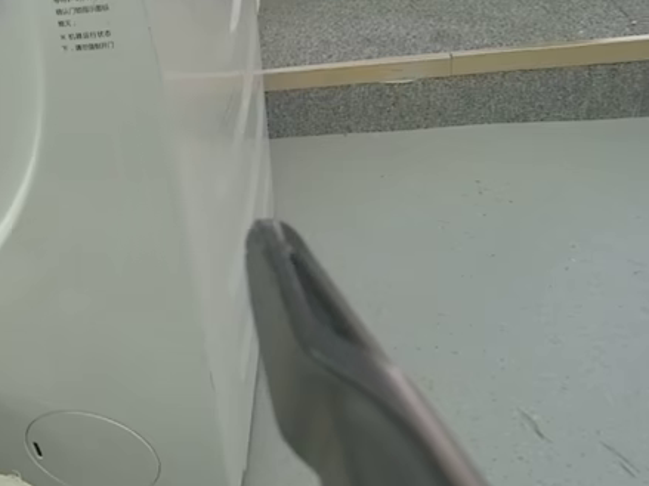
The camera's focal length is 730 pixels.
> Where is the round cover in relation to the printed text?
The round cover is below the printed text, low on the front of the white machine.
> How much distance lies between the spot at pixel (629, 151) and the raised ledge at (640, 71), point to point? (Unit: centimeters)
roughly 12.0 centimetres
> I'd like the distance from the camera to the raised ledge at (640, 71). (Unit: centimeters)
It's 114.3 centimetres away.
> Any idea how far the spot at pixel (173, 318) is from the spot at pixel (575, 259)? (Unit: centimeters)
Estimated: 58.6 centimetres.
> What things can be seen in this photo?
A white appliance with printed text and a round cover, a grey gripper finger, a grey floor, and a speckled step with a pale edge strip.
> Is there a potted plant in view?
No, there isn't one.
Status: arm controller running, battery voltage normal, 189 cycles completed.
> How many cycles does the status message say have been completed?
The status message says 189 cycles have been completed.
